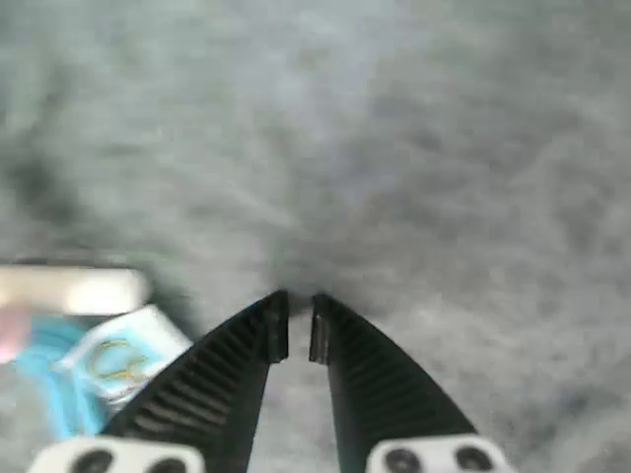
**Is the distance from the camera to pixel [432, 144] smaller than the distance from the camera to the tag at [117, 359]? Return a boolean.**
true

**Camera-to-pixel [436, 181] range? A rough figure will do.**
103 mm

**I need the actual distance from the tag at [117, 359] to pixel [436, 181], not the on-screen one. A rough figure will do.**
98 mm

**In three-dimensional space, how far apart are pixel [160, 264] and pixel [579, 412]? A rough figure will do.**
130 mm

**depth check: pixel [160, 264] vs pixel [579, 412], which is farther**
pixel [579, 412]

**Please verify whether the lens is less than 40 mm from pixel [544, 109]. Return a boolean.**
false

